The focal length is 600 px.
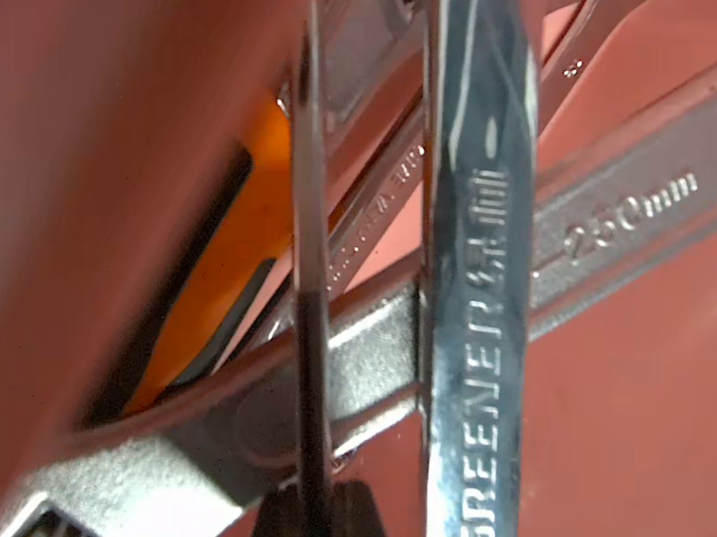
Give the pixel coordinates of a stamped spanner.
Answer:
(480,220)

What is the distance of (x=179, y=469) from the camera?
0.096m

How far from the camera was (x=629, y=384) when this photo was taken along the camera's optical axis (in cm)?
14.3

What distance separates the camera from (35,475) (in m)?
0.091

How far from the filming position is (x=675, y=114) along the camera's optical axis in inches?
4.13

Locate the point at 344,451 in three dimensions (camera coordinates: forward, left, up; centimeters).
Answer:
(9.5, 0.3, -2.5)

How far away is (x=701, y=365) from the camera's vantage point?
13.7 centimetres

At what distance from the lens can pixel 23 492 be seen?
0.301 feet

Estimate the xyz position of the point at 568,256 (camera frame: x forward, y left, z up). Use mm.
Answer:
(105, -35, 3)

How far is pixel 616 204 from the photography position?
10.5 centimetres

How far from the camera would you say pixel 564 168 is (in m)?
0.103

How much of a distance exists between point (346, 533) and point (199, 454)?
0.025m
